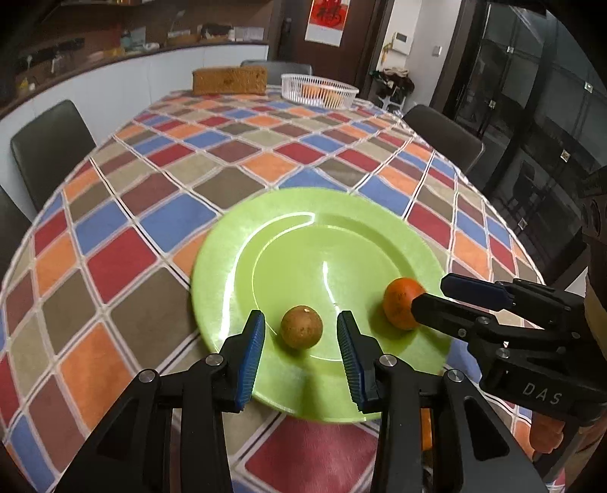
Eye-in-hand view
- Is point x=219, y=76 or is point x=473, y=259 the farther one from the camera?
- point x=219, y=76
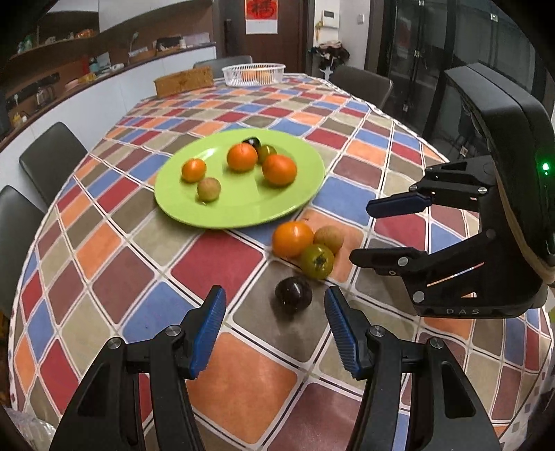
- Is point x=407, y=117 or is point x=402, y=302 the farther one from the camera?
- point x=407, y=117
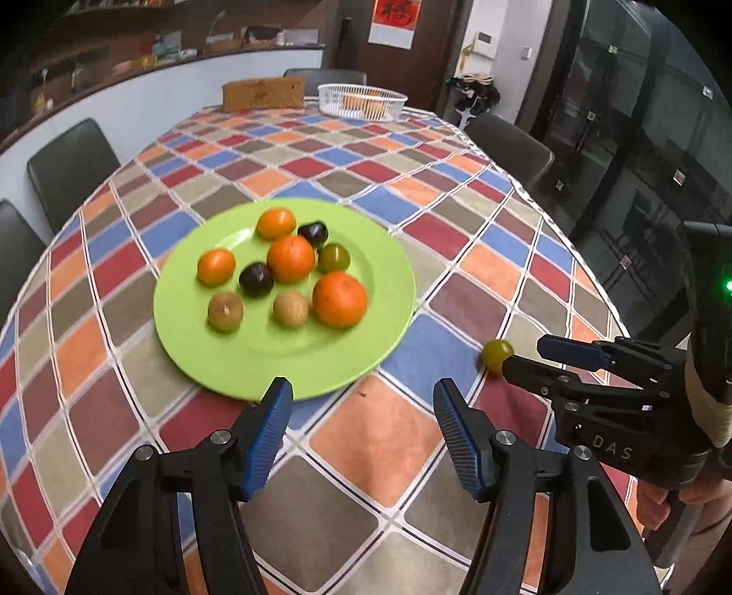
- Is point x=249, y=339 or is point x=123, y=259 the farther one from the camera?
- point x=123, y=259
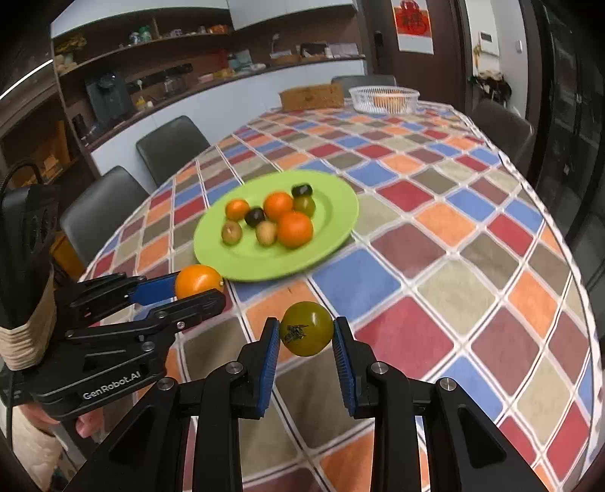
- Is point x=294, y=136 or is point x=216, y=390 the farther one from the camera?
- point x=294, y=136
